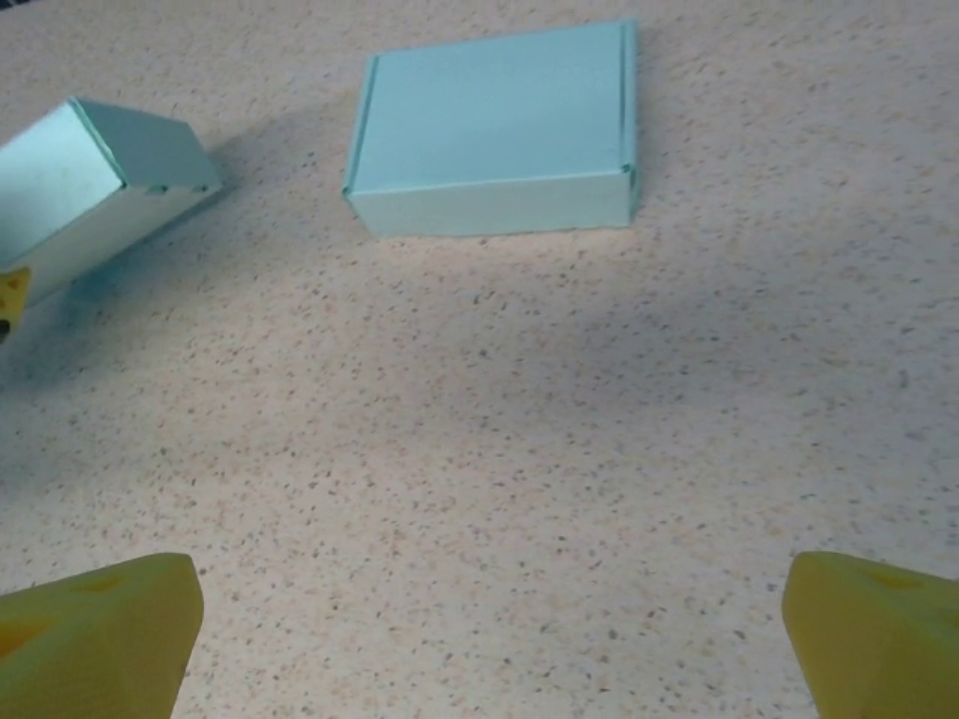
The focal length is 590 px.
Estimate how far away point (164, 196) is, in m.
0.301
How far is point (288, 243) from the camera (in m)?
0.362
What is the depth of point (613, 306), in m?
0.299
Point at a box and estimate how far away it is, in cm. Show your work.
Pixel: (498, 135)
Endpoints: (352, 141), (635, 122)
Size in the image = sqrt((635 - 352)^2 + (141 - 122)^2) = 284 px
Actual size ≈ 15.1 cm
Depth = focal length * actual size / size in the image = 590 * 15.1 / 284 = 31.4 cm
